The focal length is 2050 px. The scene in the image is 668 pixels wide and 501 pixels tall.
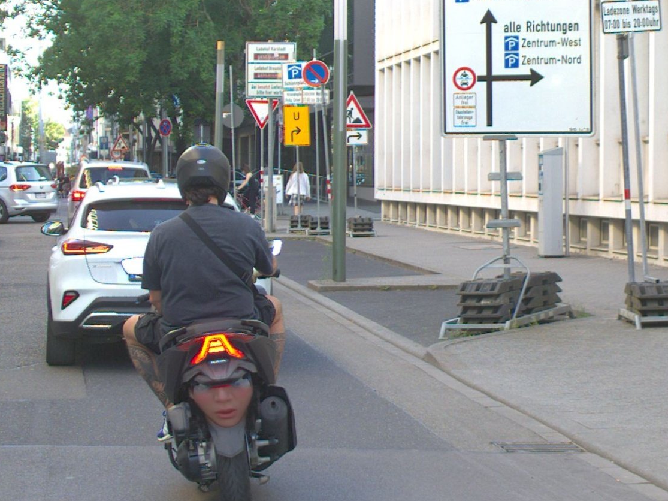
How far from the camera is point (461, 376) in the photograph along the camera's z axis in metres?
16.6

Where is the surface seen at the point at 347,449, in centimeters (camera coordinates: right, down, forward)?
(8, 116, 1207)

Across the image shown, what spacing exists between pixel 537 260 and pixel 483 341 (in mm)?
12529

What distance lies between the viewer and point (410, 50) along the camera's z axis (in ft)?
166

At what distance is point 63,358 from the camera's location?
661 inches

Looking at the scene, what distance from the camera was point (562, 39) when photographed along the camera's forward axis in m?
20.0

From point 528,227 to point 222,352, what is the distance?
29.1 m

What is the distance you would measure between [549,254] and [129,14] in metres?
34.1

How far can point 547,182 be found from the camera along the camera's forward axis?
116 feet

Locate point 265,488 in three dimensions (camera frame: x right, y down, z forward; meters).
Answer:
(-0.31, 1.05, 9.14)

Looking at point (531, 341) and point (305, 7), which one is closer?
point (531, 341)

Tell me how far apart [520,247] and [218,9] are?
107 feet

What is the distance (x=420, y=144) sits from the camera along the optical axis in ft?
162

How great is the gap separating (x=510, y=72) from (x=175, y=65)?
51.3 m

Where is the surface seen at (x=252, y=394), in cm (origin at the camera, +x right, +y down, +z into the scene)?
(-36, 63, 900)

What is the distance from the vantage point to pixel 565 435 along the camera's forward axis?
42.6 ft

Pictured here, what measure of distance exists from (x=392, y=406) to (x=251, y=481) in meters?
5.49

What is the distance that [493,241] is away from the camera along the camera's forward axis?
3700cm

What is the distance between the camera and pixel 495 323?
1962 centimetres
